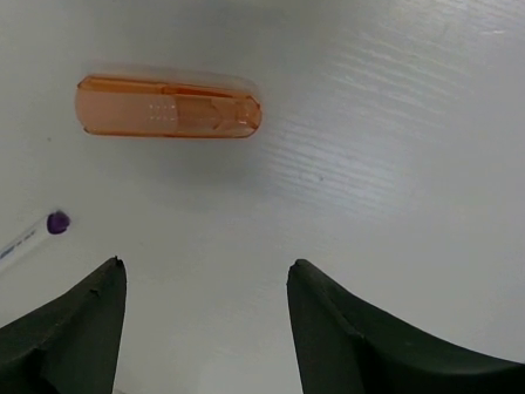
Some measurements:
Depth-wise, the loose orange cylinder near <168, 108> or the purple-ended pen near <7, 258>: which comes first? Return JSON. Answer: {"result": "loose orange cylinder"}
